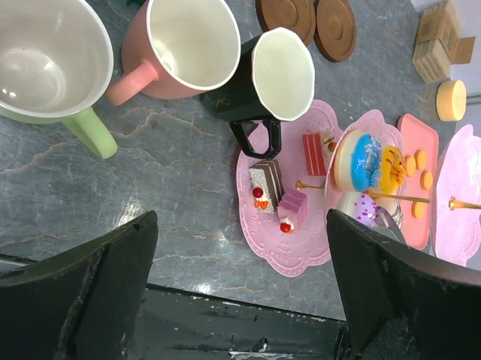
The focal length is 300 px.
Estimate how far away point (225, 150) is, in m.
0.371
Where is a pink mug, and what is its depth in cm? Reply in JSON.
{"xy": [181, 49], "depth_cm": 29.9}
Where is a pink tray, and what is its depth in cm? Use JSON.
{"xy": [289, 254], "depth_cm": 43.9}
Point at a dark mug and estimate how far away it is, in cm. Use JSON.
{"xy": [269, 90], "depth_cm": 32.5}
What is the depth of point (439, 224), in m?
0.256
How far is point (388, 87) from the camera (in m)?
0.615
